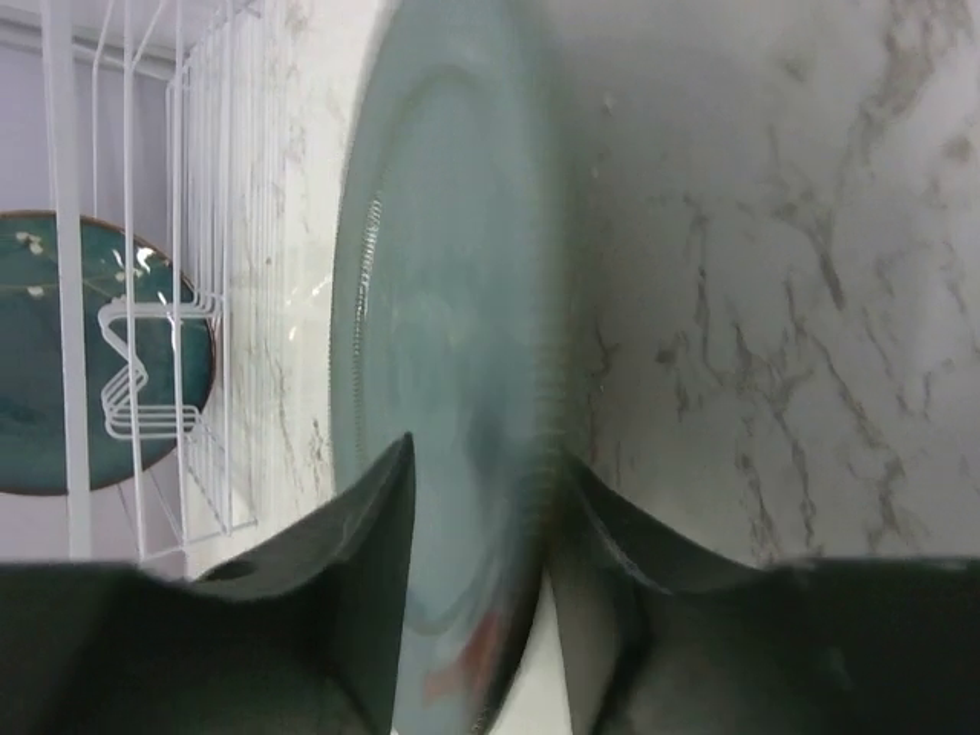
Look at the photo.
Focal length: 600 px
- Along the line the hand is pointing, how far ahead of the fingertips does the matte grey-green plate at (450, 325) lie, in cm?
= 5.3
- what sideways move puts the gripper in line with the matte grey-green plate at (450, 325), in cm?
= left: 0.9
